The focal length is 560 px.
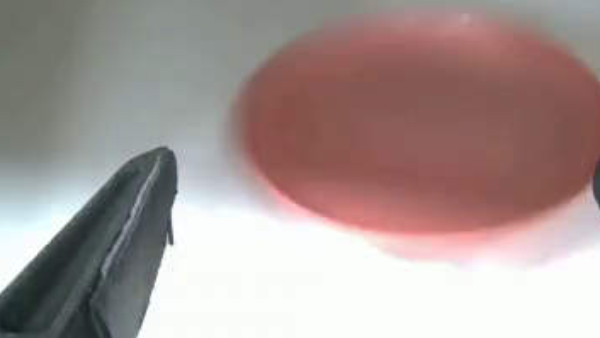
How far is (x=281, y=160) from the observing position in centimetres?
29.9

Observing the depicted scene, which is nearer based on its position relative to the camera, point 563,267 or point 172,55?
point 563,267

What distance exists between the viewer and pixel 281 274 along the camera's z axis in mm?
263

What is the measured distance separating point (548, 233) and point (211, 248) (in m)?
0.162

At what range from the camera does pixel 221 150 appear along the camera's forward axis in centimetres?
32.9

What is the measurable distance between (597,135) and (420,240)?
10.2cm

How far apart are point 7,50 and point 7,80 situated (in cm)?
3.8

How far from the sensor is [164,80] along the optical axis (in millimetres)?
387

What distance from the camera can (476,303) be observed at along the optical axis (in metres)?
0.227

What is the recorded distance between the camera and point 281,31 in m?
0.395

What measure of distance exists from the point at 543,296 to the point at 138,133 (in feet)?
0.835

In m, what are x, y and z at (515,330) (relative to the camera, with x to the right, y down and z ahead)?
(0.087, 0.066, 0.216)

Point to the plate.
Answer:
(425, 119)

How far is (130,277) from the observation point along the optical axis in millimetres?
102

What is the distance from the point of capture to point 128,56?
41.3 cm

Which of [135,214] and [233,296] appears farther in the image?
[233,296]

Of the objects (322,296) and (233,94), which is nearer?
(322,296)

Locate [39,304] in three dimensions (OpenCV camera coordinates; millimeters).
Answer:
(-40, 21, 87)
